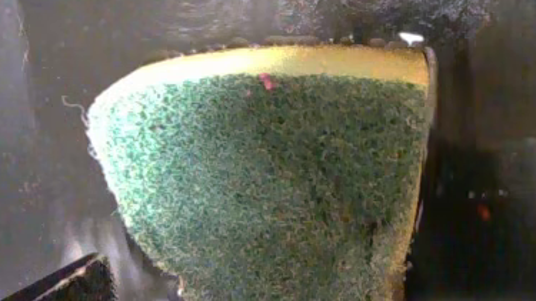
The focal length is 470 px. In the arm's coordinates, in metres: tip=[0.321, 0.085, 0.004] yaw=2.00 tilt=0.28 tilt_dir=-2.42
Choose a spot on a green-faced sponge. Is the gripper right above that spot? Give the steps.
Green-faced sponge: at (275, 184)
Where the gripper would land: (334, 275)
Error right in the picture ~ -0.011 m
Error up in the picture ~ 0.021 m
Picture right, in the arm's axes = (cos(yaw), sin(yaw)) = (cos(2.00), sin(2.00)) = (-0.416, 0.909)
Picture up, in the arm's axes = (-sin(yaw), cos(yaw)) = (-0.909, -0.416)
Move = error right * picture right + error up * picture up = -0.011 * (-0.416, 0.909) + 0.021 * (-0.909, -0.416) = (-0.015, -0.019) m
Target = tip + move = (0.321, 0.085) + (-0.015, -0.019) = (0.306, 0.066) m
Distance to move = sqrt((-0.015)**2 + (-0.019)**2) = 0.024 m
Lined up (within 0.02 m)? 0.024 >= 0.02, so no
